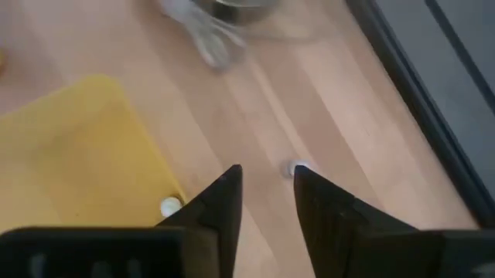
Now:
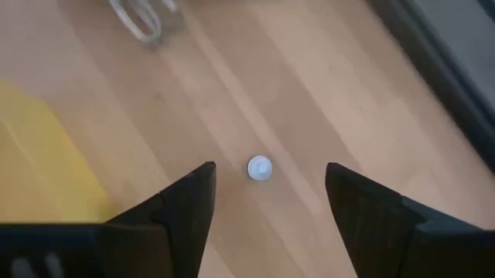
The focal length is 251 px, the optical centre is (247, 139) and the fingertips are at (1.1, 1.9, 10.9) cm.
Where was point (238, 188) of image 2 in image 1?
[276, 183]
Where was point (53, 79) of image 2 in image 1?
[138, 90]
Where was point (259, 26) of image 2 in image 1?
[298, 63]
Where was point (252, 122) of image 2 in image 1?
[288, 133]
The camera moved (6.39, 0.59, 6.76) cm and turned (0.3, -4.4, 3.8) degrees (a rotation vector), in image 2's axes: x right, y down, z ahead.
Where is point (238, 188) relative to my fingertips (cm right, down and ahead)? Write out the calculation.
Match in image 1: (276, 183)
Lens distortion: small
With the camera's turn undone = (276, 183) rotated by (-0.3, 4.4, -3.8) degrees = (299, 182)
Parallax in x = 299 - 238 = 61 px
Pixels from centre = 299 - 247 = 52 px
Depth = (focal length × move right - pixels from centre × move ahead) / parallax = (251 × 6.39 - 52 × 6.76) / 61 = (1603.89 - 351.52) / 61 = 1252.37 / 61 = 20.5 cm
Right of the camera = (x - centre x) × depth / focal length = (238 - 247) × 20.5 / 251 = -0.7 cm
Down from the camera = (y - centre y) × depth / focal length = (188 - 139) × 20.5 / 251 = 4.0 cm
Offset = (right, down, depth) - fingertips = (-0.7, 4.0, 20.5) - (1.1, 1.9, 10.9) = (-1.8, 2.1, 9.6) cm
Would the fingertips close on that exact spot? no
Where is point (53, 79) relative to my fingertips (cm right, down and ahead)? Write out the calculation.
Match in image 1: (138, 90)
Lens distortion: small
With the camera's turn undone = (138, 90) rotated by (-0.3, 4.4, -3.8) degrees = (157, 99)
Parallax in x = 157 - 53 = 104 px
Pixels from centre = 157 - 247 = -90 px
Depth = (focal length × move right - pixels from centre × move ahead) / parallax = (251 × 6.39 - (-90) × 6.76) / 104 = (1603.89 - (-608.4)) / 104 = 2212.29 / 104 = 21.3 cm
Right of the camera ≈ -16.7 cm
Down from the camera ≈ -5.2 cm
Offset = (right, down, depth) - fingertips = (-16.7, -5.2, 21.3) - (1.1, 1.9, 10.9) = (-17.8, -7.1, 10.4) cm
Would the fingertips close on that exact spot? no
